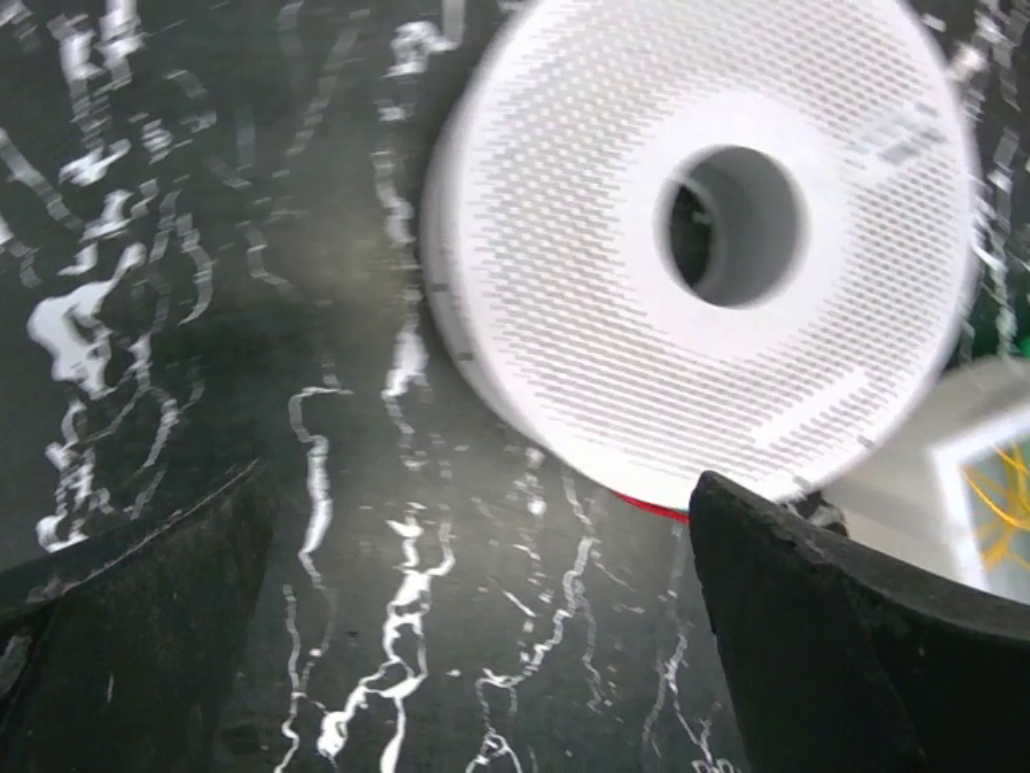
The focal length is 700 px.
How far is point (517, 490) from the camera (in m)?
0.303
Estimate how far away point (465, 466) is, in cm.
29.6
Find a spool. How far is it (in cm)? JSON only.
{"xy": [741, 129], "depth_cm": 23.3}
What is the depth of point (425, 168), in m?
0.279
